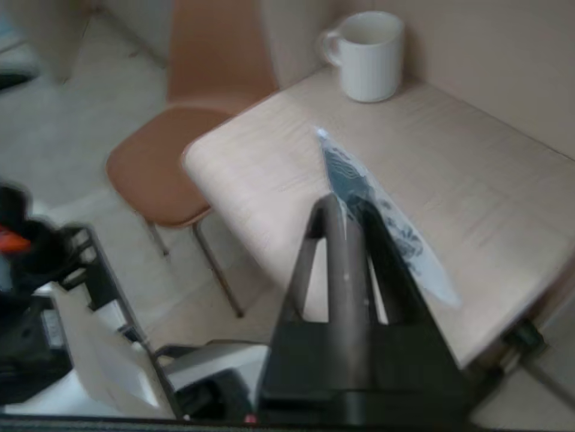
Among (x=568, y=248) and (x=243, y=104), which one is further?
(x=243, y=104)

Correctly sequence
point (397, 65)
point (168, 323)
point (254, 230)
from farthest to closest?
point (168, 323) > point (397, 65) > point (254, 230)

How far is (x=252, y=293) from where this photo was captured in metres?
1.311

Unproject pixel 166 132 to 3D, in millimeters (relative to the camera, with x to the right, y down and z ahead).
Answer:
(-348, -240, 1136)

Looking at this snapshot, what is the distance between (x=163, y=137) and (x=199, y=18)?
13.71 inches

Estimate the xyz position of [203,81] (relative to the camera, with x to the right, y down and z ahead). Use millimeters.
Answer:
(-229, -372, 1081)

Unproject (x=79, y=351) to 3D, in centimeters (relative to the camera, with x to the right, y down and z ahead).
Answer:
(-19.4, 12.6, 37.0)

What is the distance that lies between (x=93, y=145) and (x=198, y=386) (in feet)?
5.074

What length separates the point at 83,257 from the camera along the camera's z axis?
0.718 m

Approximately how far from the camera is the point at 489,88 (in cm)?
48.6

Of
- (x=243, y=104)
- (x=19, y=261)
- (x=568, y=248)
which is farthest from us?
(x=243, y=104)

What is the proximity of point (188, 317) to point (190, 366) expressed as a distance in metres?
0.401

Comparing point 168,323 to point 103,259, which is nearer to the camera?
point 103,259

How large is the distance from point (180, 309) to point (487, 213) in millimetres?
1146

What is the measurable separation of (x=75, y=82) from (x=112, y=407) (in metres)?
2.612

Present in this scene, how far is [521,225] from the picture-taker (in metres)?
0.399

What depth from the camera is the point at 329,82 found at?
0.617 metres

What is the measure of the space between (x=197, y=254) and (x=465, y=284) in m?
1.212

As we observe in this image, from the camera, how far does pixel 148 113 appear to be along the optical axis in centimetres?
207.5

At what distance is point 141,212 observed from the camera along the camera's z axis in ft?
3.242

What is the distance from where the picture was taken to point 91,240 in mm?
737

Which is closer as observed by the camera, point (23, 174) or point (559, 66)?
point (559, 66)

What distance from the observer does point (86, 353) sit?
38.2 centimetres
